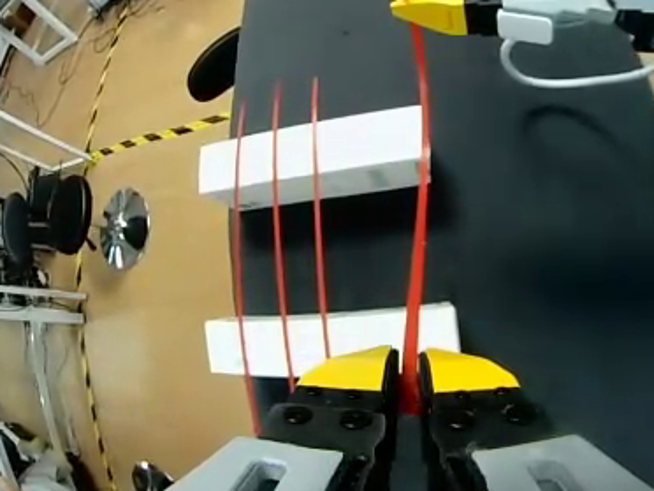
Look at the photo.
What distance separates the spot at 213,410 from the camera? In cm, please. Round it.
around 139 cm
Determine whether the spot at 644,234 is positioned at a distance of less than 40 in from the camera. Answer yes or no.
yes
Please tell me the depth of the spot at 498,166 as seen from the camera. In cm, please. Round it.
around 45 cm
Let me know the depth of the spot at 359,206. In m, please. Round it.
around 0.50 m
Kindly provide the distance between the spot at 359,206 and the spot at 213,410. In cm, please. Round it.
around 127 cm
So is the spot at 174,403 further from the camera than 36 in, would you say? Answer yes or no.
yes
